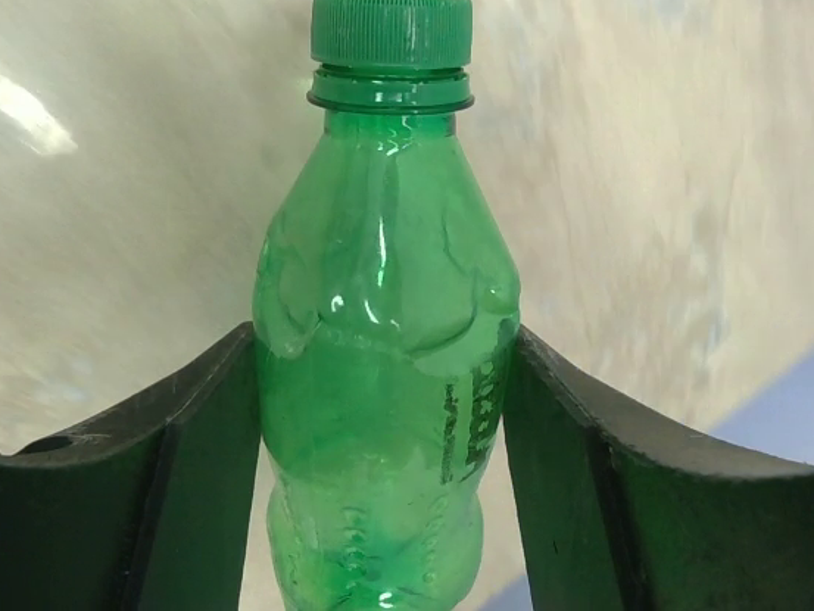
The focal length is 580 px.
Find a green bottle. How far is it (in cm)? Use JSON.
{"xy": [386, 290], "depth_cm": 10.4}
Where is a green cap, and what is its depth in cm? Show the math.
Position in the image: (370, 25)
Endpoints: (313, 24), (472, 31)
Size in the image = √((472 - 313)² + (31 - 24)²) = 159 px
Actual size ≈ 2.9 cm
Depth = focal length · actual size / size in the image = 580 · 2.9 / 159 = 10.6 cm
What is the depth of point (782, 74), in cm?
21.2
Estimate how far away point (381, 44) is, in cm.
9.8
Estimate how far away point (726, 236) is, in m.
0.24
